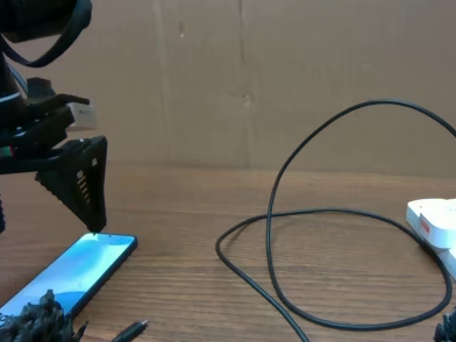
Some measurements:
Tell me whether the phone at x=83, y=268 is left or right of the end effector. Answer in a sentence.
To line up with the phone at x=83, y=268, the gripper must shift left.
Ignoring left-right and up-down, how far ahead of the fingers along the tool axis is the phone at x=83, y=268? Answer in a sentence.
The approach-axis offset between the TCP and the phone at x=83, y=268 is 0.259 m.
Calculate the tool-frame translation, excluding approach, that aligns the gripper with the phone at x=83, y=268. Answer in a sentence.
Aligning the claw with the phone at x=83, y=268 in the gripper's own frame takes 0.197 m left and 0.180 m down.
